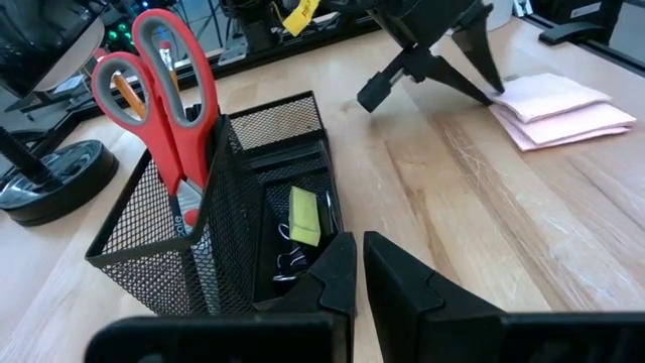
Compared with the fingertips, the red-handled scissors at column 166, row 112 sits off to the side by 3.9 inches to the left.
The distance separating the yellow-green eraser at column 304, row 214 from the fingertips is 4.6 inches.
The red-handled scissors at column 166, row 112 lies ahead of the gripper tips, along the gripper axis, by 3.4 inches.
